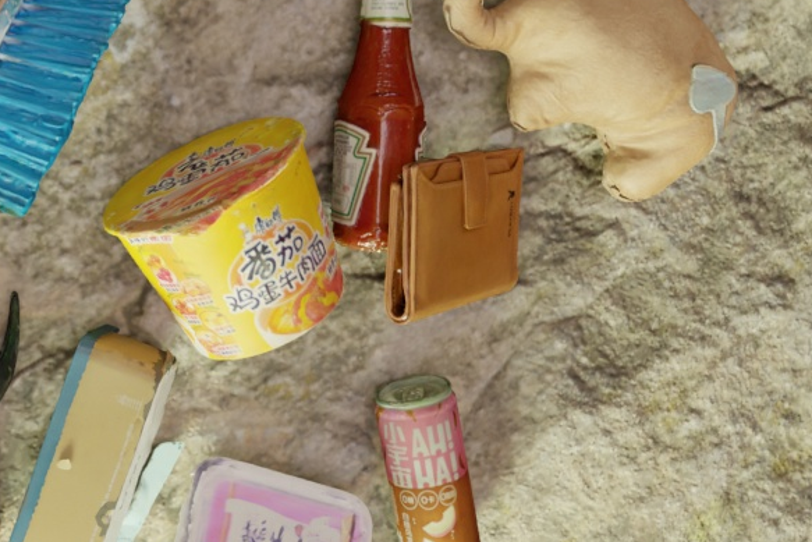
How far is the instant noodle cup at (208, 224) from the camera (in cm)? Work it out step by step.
Endpoints: (187, 142), (288, 343)
Real size ≈ 14.3 cm
Size in the image = √((288 - 187)² + (343 - 142)²) = 225 px
Focal length ≈ 1280 px
Depth = focal length × real size / size in the image = 1280 × 14.3 / 225 = 81.4 cm
